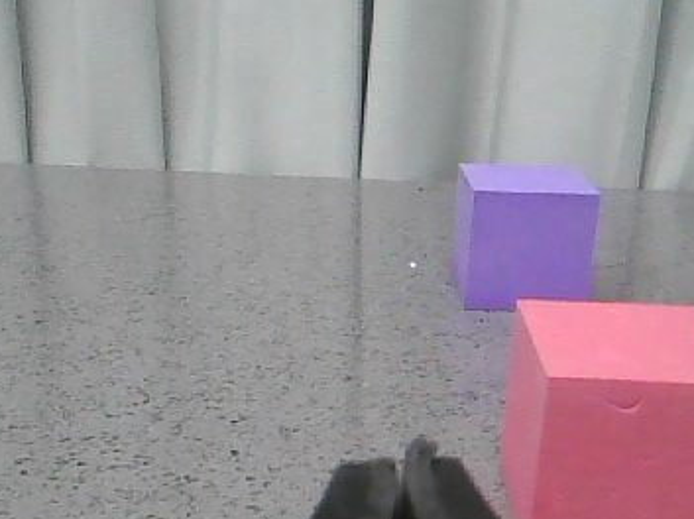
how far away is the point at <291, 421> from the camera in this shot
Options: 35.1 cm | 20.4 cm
35.1 cm
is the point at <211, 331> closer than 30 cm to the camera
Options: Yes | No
No
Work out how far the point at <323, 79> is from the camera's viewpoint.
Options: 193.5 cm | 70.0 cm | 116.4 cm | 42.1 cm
70.0 cm
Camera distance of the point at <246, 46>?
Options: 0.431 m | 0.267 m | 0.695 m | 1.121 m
0.695 m
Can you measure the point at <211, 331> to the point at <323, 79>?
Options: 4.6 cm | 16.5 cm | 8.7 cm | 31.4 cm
31.4 cm
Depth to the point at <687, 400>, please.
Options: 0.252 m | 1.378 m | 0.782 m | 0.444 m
0.252 m
